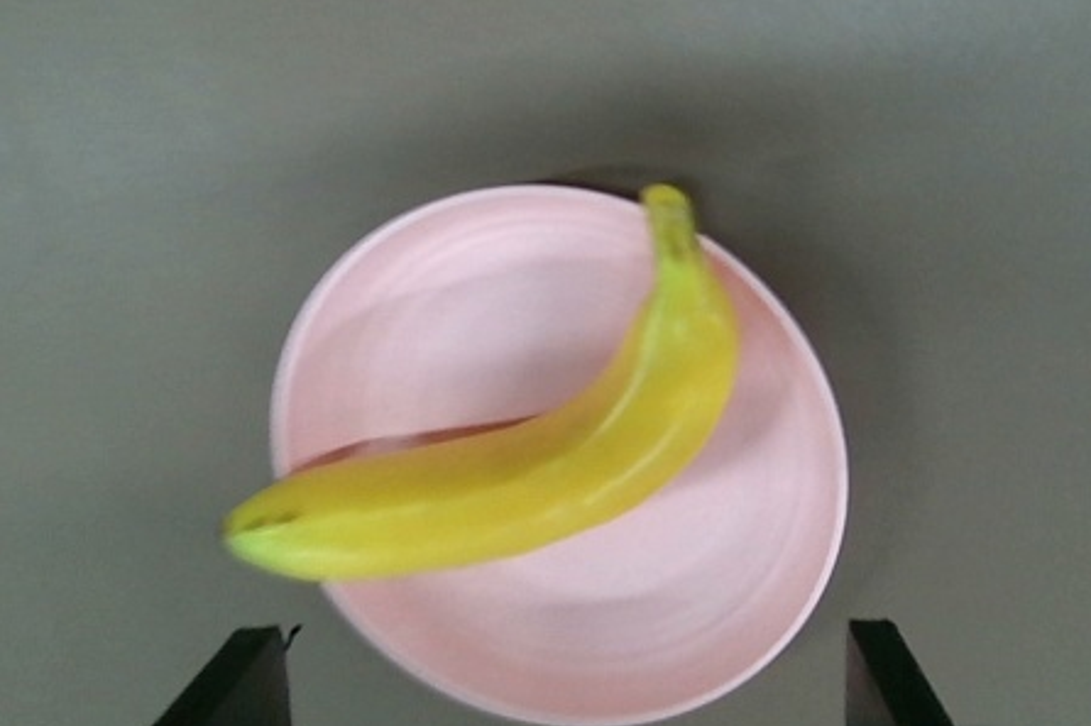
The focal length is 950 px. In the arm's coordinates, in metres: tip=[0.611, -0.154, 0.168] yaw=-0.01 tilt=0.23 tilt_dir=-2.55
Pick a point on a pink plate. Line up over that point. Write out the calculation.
Pink plate: pixel (490, 301)
Where the gripper would land: (668, 393)
Gap right in the image ≈ -0.068 m
Gap up in the image ≈ 0.015 m
Image right, in the arm's axes = (cos(yaw), sin(yaw)) = (cos(-0.01), sin(-0.01)) = (1.000, -0.010)
Image up, in the arm's axes = (-sin(yaw), cos(yaw)) = (0.010, 1.000)
Move = gap right × image right + gap up × image up = -0.068 × (1.000, -0.010) + 0.015 × (0.010, 1.000) = (-0.068, 0.016) m
Target = tip + move = (0.611, -0.154) + (-0.068, 0.016) = (0.543, -0.138) m
Distance to move = √((-0.068)² + 0.016²) = 0.070 m
Lined up already (within 0.02 m)? 0.070 ≥ 0.02, so no
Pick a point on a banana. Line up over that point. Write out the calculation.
Banana: pixel (502, 492)
Where the gripper would land: (668, 393)
Gap right in the image ≈ -0.051 m
Gap up in the image ≈ -0.034 m
Image right, in the arm's axes = (cos(yaw), sin(yaw)) = (cos(-0.01), sin(-0.01)) = (1.000, -0.010)
Image up, in the arm's axes = (-sin(yaw), cos(yaw)) = (0.010, 1.000)
Move = gap right × image right + gap up × image up = -0.051 × (1.000, -0.010) + (-0.034) × (0.010, 1.000) = (-0.051, -0.033) m
Target = tip + move = (0.611, -0.154) + (-0.051, -0.033) = (0.560, -0.187) m
Distance to move = √((-0.051)² + (-0.033)²) = 0.061 m
Lined up already (within 0.02 m)? 0.061 ≥ 0.02, so no
